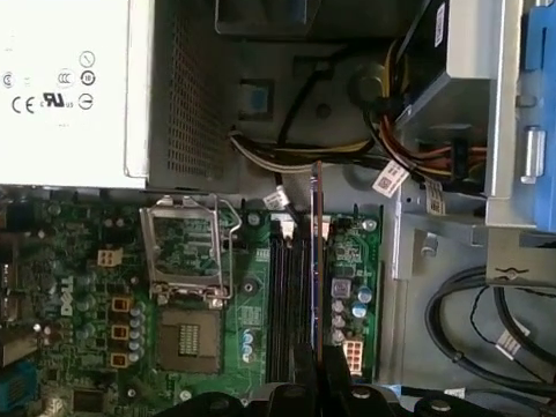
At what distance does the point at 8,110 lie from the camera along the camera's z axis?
0.497ft

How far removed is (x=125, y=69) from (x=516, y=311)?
0.263 meters

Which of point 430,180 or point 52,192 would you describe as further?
point 52,192

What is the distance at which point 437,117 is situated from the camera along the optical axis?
0.195 m

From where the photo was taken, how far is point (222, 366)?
0.292m

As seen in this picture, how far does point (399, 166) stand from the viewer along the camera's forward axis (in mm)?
251

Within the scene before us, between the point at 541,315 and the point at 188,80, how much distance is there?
25.2cm

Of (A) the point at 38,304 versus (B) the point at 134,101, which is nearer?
(B) the point at 134,101

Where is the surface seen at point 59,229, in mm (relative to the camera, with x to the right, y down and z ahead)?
(-144, 14, 301)

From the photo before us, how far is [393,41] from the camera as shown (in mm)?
273

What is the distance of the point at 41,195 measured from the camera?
0.305 m

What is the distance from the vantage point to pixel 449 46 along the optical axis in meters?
0.136

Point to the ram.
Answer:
[317, 250]

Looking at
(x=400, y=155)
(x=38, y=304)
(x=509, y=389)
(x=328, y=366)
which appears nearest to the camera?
(x=328, y=366)

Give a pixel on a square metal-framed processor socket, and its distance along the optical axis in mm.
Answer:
(187, 254), 293 mm

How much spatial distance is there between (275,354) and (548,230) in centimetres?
19.5

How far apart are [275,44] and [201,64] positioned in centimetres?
10.4

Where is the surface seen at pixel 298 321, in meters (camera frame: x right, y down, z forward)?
(0.013, 0.070, 0.282)

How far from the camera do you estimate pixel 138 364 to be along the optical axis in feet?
0.978
